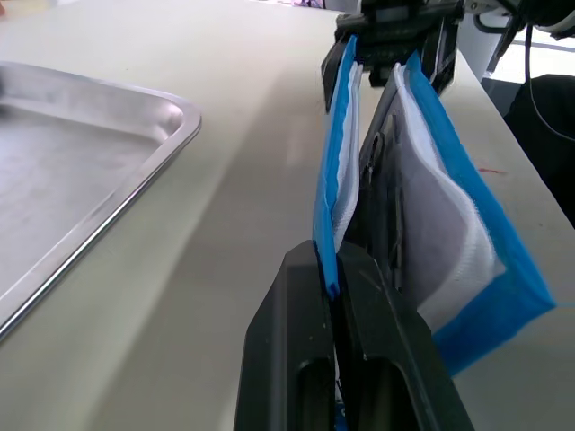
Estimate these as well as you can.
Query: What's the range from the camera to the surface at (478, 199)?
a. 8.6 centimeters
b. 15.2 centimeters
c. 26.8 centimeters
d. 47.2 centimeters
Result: a.
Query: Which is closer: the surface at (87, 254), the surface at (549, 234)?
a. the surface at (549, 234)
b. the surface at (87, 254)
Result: b.
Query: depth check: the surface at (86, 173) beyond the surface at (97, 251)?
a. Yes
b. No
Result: a.
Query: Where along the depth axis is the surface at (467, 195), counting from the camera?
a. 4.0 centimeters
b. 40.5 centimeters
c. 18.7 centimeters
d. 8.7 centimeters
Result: d.
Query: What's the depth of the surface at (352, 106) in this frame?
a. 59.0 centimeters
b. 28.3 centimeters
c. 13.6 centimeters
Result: c.
